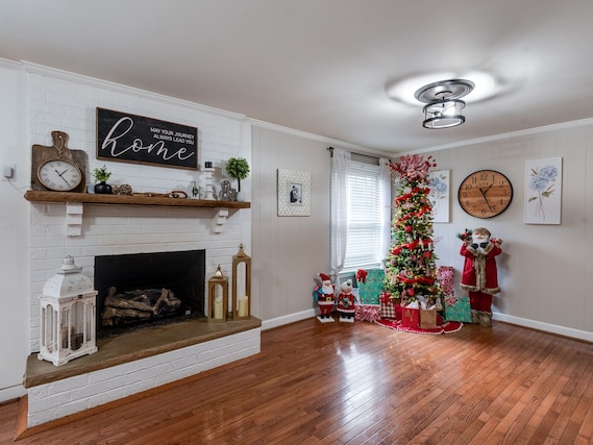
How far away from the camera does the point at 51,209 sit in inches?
94.6

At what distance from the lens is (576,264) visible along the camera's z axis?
11.5 feet

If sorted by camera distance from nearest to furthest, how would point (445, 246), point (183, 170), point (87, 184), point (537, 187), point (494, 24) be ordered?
point (494, 24) → point (87, 184) → point (183, 170) → point (537, 187) → point (445, 246)

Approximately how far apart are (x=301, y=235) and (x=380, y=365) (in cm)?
180

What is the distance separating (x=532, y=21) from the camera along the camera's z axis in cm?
173

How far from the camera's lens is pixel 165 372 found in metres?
2.51

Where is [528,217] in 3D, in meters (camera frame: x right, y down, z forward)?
(2.82, -0.06, 3.82)

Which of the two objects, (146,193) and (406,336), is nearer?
(146,193)

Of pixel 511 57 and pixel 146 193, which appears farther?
pixel 146 193

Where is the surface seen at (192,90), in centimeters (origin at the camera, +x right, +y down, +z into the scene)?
(-92, -116, 275)

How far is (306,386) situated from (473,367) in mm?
1555

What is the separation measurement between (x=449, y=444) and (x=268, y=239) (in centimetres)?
251

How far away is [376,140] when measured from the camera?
14.4 ft

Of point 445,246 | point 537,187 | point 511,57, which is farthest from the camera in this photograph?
point 445,246

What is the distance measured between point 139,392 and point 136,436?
1.71ft

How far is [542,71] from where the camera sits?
7.53ft

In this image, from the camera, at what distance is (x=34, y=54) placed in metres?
2.16

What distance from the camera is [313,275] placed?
421 centimetres

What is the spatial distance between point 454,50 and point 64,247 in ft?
10.4

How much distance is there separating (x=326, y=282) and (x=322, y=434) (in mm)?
2193

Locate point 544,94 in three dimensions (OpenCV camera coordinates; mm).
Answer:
(2142, -1107, 2723)

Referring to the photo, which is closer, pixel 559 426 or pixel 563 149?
pixel 559 426

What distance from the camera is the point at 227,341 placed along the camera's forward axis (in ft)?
9.41
